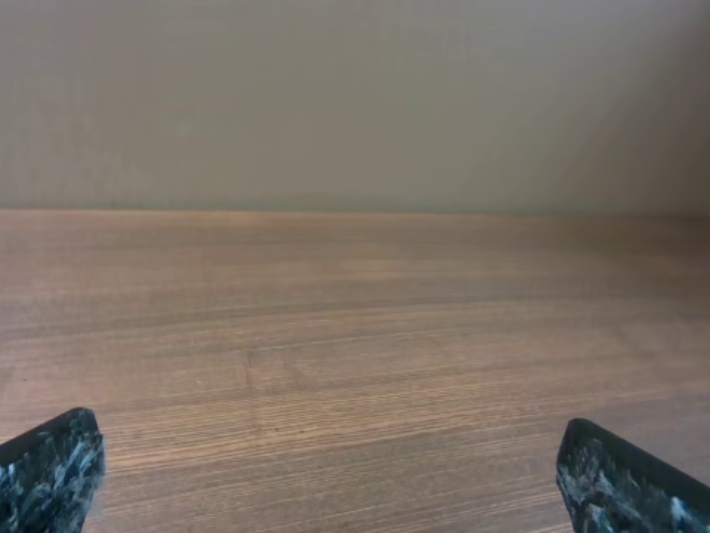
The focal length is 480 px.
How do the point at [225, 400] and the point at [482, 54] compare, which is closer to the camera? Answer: The point at [225, 400].
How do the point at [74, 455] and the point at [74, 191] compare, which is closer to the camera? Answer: The point at [74, 455].
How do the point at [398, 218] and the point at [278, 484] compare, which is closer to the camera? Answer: The point at [278, 484].
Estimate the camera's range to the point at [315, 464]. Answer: About 0.298 metres.
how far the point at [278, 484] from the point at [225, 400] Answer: About 0.076 metres.
